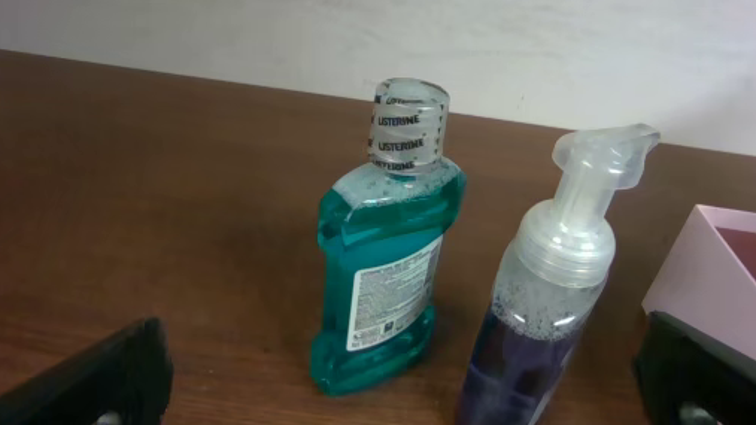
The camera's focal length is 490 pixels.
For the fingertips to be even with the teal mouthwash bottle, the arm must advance 0.11m.
